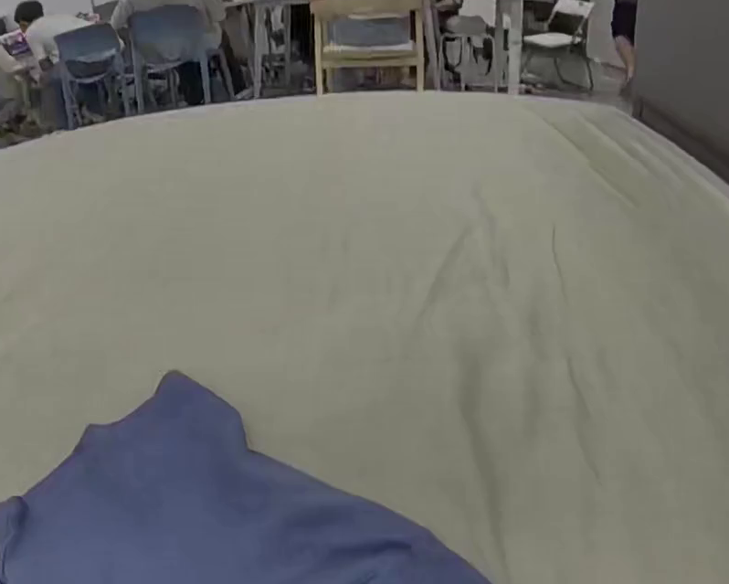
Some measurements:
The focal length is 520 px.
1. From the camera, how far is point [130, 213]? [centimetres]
about 63 centimeters
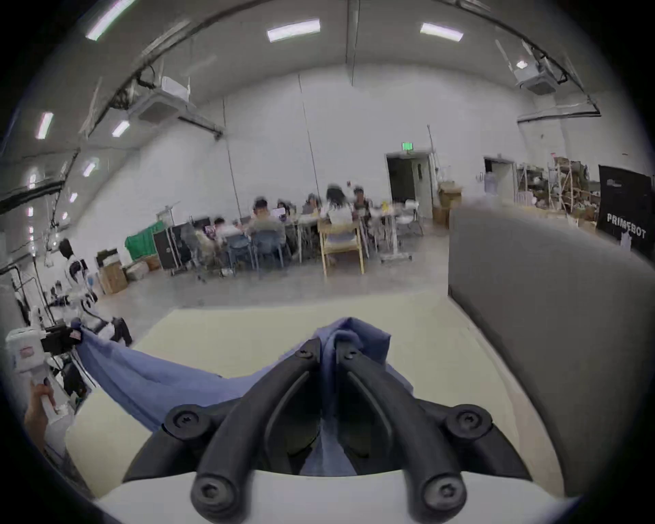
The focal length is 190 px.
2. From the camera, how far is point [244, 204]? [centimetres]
about 561 centimeters
